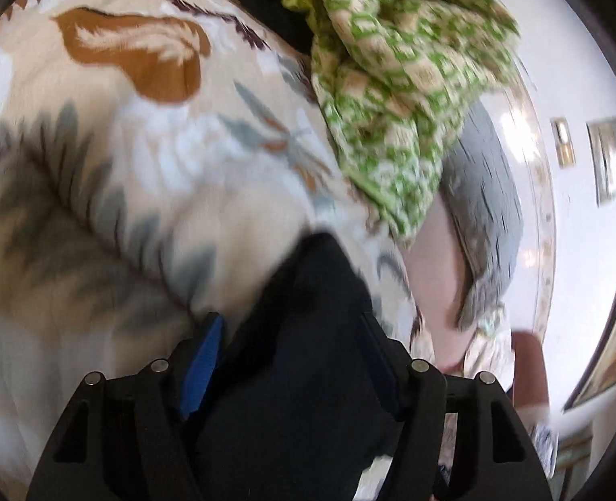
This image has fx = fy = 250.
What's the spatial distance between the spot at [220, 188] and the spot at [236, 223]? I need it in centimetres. 2.2 centimetres
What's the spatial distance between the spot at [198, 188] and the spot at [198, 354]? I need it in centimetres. 8.4 centimetres
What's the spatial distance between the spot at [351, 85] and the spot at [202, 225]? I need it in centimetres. 32.8 centimetres
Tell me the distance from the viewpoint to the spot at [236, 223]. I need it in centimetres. 11.3 centimetres
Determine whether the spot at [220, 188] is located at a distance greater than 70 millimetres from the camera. yes
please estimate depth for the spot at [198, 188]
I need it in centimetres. 11.8 centimetres
